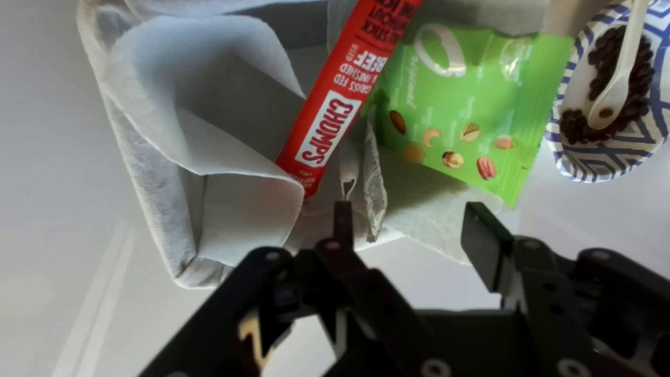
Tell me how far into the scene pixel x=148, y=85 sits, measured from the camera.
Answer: 155 mm
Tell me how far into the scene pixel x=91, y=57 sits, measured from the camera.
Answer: 145 mm
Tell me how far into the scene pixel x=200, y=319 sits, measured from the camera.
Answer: 92 mm
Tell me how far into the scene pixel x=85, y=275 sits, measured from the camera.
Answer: 276 mm
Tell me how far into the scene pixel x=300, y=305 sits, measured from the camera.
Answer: 117 mm
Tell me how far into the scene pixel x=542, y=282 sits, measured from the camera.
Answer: 99 mm
